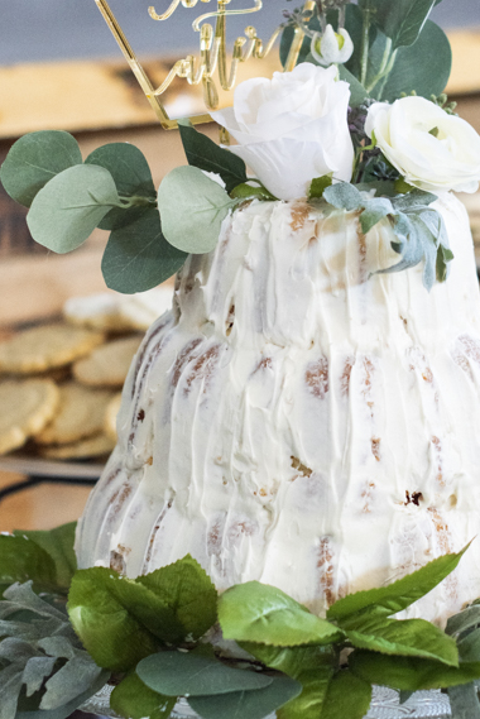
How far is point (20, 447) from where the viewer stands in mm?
1273

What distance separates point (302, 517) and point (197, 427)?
7 centimetres

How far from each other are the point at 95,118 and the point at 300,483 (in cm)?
78

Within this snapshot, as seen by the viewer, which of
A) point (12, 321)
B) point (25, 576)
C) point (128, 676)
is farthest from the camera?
point (12, 321)

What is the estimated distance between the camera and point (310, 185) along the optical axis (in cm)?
77

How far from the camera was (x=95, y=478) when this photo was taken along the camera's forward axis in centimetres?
121

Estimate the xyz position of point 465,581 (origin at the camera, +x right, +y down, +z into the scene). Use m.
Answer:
(0.11, 0.11, 0.76)

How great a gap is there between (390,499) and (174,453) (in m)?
0.11

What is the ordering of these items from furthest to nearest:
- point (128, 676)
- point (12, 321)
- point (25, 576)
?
point (12, 321) → point (25, 576) → point (128, 676)

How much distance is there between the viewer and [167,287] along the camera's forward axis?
1.46 metres

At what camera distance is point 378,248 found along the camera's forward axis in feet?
2.48

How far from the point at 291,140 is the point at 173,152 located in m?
0.88

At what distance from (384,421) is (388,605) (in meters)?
0.09

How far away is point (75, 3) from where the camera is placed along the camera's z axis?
151cm

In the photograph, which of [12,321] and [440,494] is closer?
[440,494]

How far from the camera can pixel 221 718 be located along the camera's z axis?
698 mm

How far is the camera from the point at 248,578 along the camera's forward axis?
2.44 ft

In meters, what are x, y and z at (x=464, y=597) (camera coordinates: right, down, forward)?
(0.11, 0.12, 0.75)

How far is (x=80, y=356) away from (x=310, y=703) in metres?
0.67

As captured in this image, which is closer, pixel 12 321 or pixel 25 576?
pixel 25 576

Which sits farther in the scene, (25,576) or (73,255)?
(73,255)

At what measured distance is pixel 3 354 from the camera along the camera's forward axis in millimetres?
1335

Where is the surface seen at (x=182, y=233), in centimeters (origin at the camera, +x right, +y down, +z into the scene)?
(-3, -6, 76)
